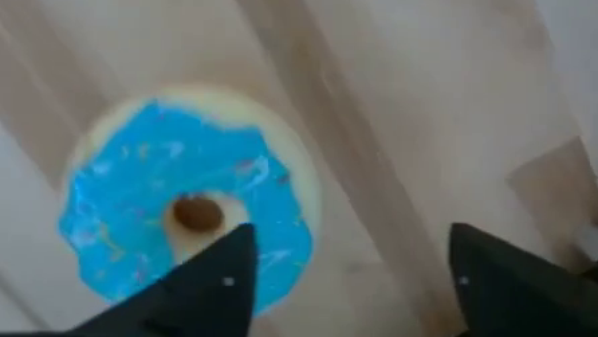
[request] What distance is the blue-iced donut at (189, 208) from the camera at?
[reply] 136 millimeters
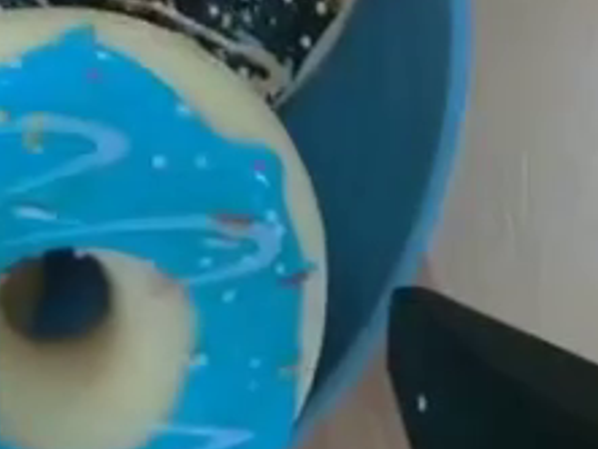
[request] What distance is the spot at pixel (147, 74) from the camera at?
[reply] 103 millimeters
